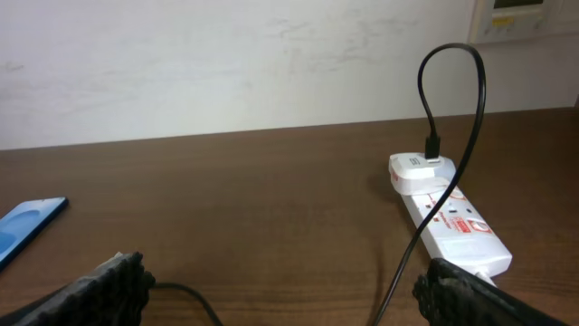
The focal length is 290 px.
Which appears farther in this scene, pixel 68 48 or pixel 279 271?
pixel 68 48

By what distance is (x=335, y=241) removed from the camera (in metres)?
0.33

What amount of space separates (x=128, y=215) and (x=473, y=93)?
660mm

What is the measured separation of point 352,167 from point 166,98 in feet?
1.32

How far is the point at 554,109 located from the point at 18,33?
1.06m

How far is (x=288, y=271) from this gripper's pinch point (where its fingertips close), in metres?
0.22

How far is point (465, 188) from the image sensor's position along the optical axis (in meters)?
0.40

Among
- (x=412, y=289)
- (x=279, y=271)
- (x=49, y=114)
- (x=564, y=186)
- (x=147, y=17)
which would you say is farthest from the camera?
(x=49, y=114)

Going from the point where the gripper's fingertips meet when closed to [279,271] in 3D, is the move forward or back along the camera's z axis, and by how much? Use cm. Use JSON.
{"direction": "forward", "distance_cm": 20.8}

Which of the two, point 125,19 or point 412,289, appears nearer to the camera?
point 412,289

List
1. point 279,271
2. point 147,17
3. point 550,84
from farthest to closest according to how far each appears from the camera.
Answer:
point 550,84 > point 147,17 > point 279,271

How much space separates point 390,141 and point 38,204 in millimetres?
578

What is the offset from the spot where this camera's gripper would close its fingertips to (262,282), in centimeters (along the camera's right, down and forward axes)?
(-2.4, 8.6, 19.7)

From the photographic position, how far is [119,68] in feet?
1.89

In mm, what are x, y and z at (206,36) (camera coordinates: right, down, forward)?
(-149, -233, 544)

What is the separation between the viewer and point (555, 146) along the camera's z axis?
47.1 cm

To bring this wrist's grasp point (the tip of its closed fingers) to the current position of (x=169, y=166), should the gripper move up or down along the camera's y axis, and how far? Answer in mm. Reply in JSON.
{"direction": "up", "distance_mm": 27}

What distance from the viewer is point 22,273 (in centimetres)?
33.2

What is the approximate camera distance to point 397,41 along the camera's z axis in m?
0.54

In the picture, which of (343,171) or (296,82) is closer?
(343,171)

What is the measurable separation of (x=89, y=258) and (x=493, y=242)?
1.435 feet

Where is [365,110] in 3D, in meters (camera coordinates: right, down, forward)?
(0.162, -0.106, 0.610)

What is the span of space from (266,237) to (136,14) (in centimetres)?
47.0

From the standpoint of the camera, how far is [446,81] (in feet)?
1.90

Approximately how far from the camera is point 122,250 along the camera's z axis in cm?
35.0

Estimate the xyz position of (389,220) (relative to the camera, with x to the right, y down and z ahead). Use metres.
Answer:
(0.124, 0.071, 0.354)

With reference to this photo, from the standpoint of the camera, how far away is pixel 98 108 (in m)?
0.62
